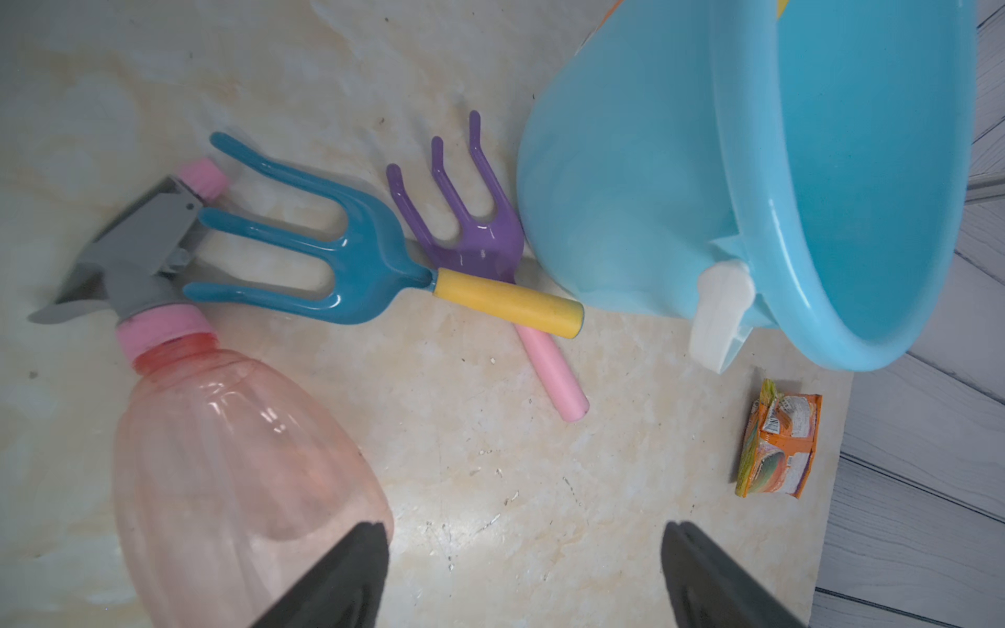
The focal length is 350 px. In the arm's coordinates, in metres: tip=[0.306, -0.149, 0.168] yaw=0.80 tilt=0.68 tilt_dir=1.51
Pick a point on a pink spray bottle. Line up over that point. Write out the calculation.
Pink spray bottle: pixel (246, 487)
Going straight down, the gripper lands at: (391, 404)
Offset right in the image ~ -0.067 m
Offset up in the image ~ -0.005 m
Image right, in the arm's axes = (cos(yaw), sin(yaw)) = (cos(0.80), sin(0.80)) = (0.697, 0.717)
Image up, in the arm's axes = (-sin(yaw), cos(yaw)) = (-0.717, 0.697)
Move = offset right * image right + offset up * image up = -0.067 * (0.697, 0.717) + (-0.005) * (-0.717, 0.697) = (-0.043, -0.052) m
Target = tip + move = (0.306, -0.149) + (-0.043, -0.052) = (0.263, -0.201) m
Length of the move = sqrt((-0.043)**2 + (-0.052)**2) = 0.067 m
Lined up before moving (within 0.02 m)? 0.067 >= 0.02, so no
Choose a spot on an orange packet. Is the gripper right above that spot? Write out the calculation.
Orange packet: pixel (780, 439)
Going straight down, the gripper lands at: (391, 404)
Offset right in the image ~ 0.422 m
Offset up in the image ~ -0.085 m
Image right, in the arm's axes = (cos(yaw), sin(yaw)) = (cos(0.80), sin(0.80)) = (0.697, 0.717)
Image up, in the arm's axes = (-sin(yaw), cos(yaw)) = (-0.717, 0.697)
Move = offset right * image right + offset up * image up = 0.422 * (0.697, 0.717) + (-0.085) * (-0.717, 0.697) = (0.355, 0.243) m
Target = tip + move = (0.306, -0.149) + (0.355, 0.243) = (0.661, 0.094) m
Length of the move = sqrt(0.355**2 + 0.243**2) = 0.430 m
Lined up (within 0.02 m)? 0.430 >= 0.02, so no
